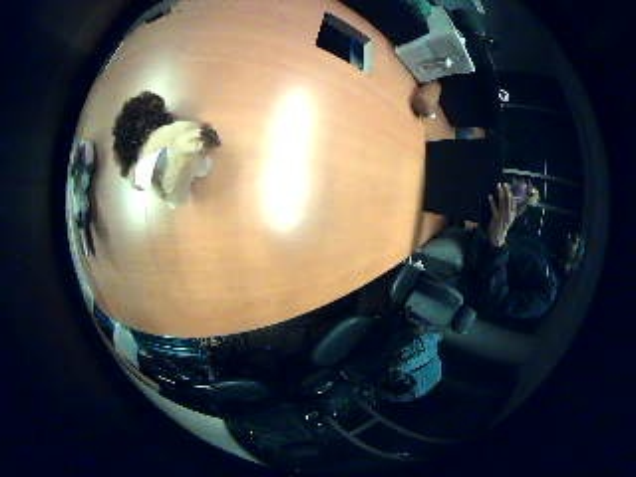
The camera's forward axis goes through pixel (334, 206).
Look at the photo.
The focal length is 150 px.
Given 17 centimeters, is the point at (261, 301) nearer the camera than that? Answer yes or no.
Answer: no
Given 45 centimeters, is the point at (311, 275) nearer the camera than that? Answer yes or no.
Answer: yes
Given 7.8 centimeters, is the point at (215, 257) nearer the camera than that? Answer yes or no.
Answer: no
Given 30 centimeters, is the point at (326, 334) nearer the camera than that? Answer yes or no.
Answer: no
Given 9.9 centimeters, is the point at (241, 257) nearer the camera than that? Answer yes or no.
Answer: no
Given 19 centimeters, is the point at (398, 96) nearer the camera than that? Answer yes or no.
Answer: no
